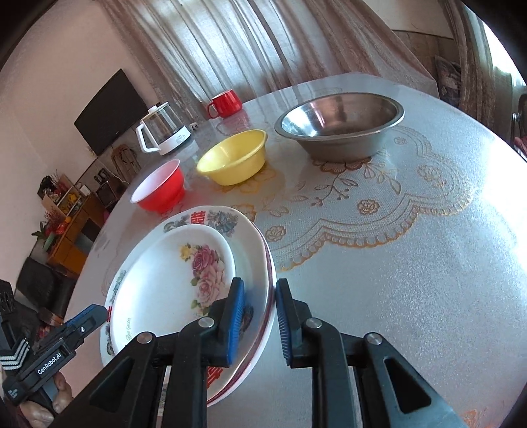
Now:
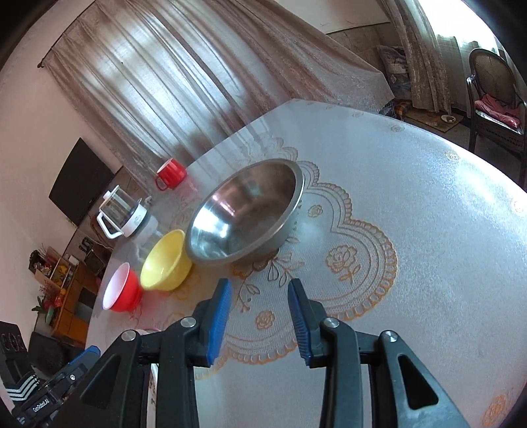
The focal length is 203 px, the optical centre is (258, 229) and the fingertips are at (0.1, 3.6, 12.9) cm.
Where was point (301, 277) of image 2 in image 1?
[399, 179]
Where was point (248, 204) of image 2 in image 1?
[339, 122]
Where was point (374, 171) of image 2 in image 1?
[444, 131]
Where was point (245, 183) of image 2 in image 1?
[339, 103]
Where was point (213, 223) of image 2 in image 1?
[305, 124]
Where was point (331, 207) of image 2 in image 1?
[413, 141]
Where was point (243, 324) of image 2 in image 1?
[342, 209]
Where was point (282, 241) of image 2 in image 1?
[374, 152]
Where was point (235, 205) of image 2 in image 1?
[326, 119]
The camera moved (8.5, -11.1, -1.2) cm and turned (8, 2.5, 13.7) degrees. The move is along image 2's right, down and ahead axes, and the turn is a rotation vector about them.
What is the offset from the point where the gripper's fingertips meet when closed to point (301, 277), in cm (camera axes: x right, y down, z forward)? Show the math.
In image 1: (399, 179)
Lens distortion: too large to triangulate
Estimated depth ≈ 20.1 cm
Right of the camera ≈ 4.4 cm
Down from the camera ≈ 4.9 cm
Offset = (right, down, depth) - fingertips = (4.4, 4.9, 20.1) - (0.1, 3.6, 12.9) = (4.3, 1.3, 7.2) cm
Between the fingers? no
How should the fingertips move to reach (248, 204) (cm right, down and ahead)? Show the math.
In image 1: (339, 122)
Lens distortion: too large to triangulate
Estimated depth ≈ 29.7 cm
Right of the camera = (x - centre x) * depth / focal length = (248 - 258) * 29.7 / 203 = -1.5 cm
Down from the camera = (y - centre y) * depth / focal length = (204 - 229) * 29.7 / 203 = -3.7 cm
Offset = (right, down, depth) - fingertips = (-1.5, -3.7, 29.7) - (0.1, 3.6, 12.9) = (-1.6, -7.3, 16.8) cm
Between the fingers? no
